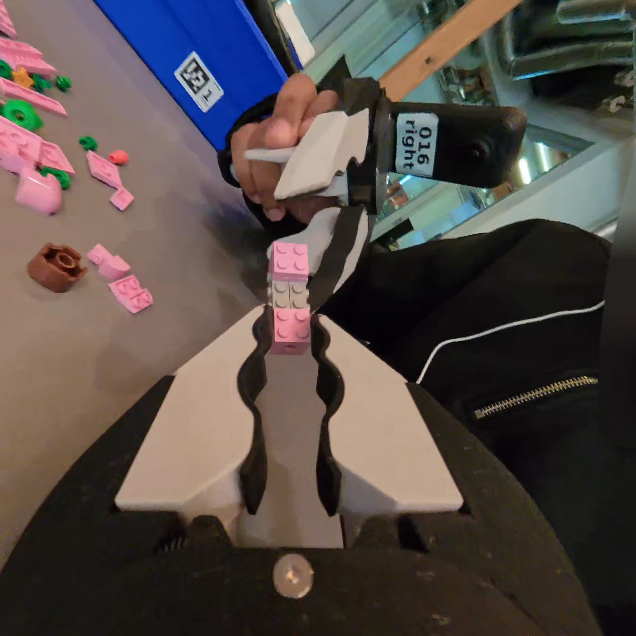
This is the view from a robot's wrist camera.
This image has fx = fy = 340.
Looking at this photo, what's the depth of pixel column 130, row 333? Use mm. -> In this image, the depth of pixel column 130, row 333 is roughly 150 mm.
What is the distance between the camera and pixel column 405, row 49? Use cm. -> Pixel column 405, row 49 has a depth from the camera of 535.5 cm.
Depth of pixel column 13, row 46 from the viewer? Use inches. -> In camera coordinates, pixel column 13, row 46 has a depth of 6.8 in.
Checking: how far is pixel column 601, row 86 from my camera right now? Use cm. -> Pixel column 601, row 86 is at a depth of 309.5 cm.
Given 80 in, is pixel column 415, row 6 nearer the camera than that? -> no
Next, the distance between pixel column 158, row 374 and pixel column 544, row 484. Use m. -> Measured in 3D, the distance from pixel column 158, row 374 to pixel column 544, row 484 is 0.242 m.
